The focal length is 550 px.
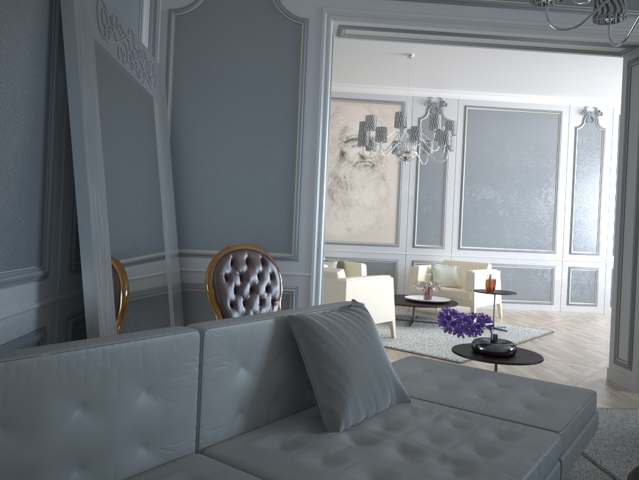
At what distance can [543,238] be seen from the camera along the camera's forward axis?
715cm

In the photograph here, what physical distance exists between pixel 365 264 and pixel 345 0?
13.5ft

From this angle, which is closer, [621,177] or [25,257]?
[25,257]

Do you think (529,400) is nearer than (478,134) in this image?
Yes

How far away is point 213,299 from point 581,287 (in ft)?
19.3

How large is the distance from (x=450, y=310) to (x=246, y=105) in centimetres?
169

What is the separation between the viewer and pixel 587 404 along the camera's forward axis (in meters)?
1.97

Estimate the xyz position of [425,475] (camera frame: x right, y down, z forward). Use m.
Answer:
(0.25, 0.58, 1.31)

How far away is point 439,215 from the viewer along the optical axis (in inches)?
278

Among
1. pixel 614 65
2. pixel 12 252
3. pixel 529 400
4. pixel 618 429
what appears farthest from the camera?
pixel 614 65

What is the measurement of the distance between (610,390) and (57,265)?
3.30 metres

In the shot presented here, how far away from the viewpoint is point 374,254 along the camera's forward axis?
23.0 ft

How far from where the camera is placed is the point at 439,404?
1882 mm

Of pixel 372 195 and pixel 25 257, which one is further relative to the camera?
pixel 372 195

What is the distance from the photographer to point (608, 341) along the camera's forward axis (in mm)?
5176

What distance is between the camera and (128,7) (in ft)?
8.47

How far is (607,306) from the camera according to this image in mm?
7216

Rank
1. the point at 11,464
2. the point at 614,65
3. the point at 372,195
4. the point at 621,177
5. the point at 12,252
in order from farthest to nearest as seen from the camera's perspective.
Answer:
the point at 372,195
the point at 614,65
the point at 621,177
the point at 12,252
the point at 11,464

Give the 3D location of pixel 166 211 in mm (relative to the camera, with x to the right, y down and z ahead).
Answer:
(-817, -100, 2962)

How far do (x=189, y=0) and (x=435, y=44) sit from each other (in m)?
1.59

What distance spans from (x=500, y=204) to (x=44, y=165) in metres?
6.24

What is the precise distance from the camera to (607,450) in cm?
245

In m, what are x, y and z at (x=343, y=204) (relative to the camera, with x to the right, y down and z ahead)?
(0.30, -0.33, 6.97)
